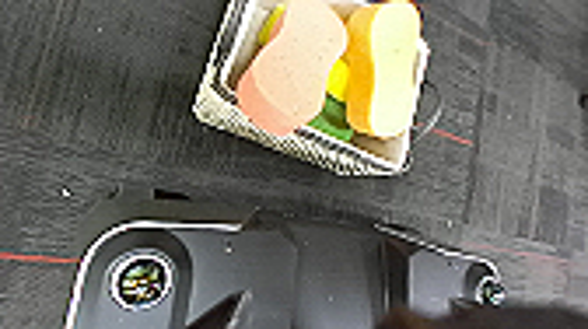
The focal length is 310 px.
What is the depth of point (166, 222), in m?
0.334
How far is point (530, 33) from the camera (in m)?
1.096
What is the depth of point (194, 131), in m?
0.605
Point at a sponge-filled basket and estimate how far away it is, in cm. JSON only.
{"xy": [344, 159], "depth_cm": 59.9}
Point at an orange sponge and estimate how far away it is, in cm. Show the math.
Position in the image: (281, 82)
Edge pixels: (265, 47), (324, 85)
Span in the image = √((324 - 265)² + (85 - 47)²) = 70 px
True span ≈ 9.9 cm
Distance from the camera = focal length × true span / span in the image = 310 × 9.9 / 70 = 43.8 cm
